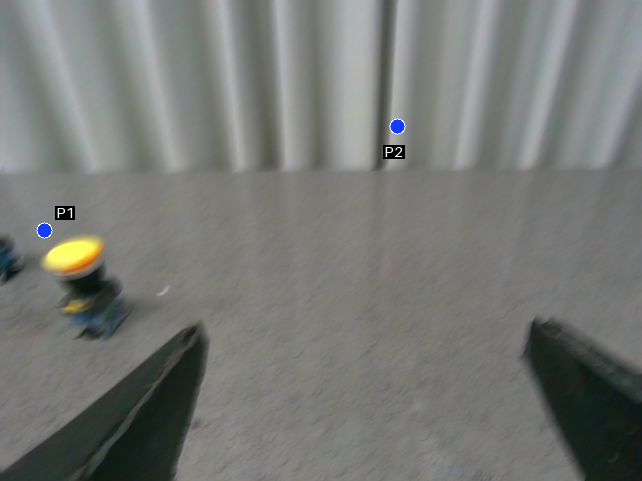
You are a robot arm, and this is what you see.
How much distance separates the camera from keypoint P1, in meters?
0.498 meters.

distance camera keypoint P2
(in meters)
0.661 meters.

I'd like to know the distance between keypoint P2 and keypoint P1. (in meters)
0.533 meters.

